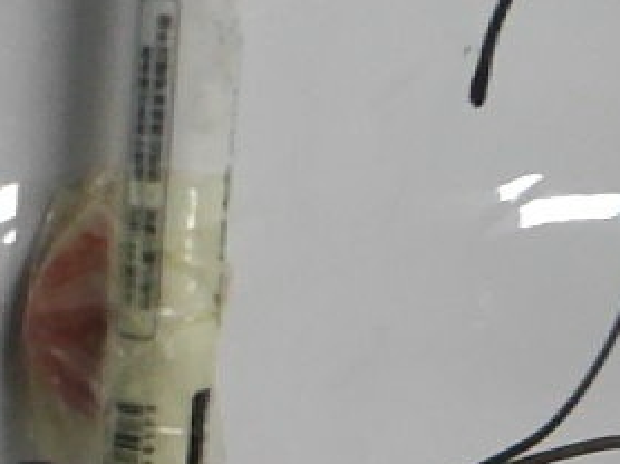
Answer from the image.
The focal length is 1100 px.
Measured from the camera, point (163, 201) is 5.4 inches away.
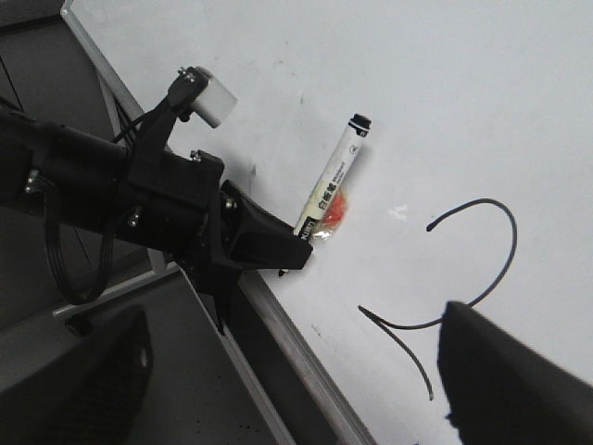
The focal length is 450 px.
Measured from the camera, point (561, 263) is 9.7 inches away.
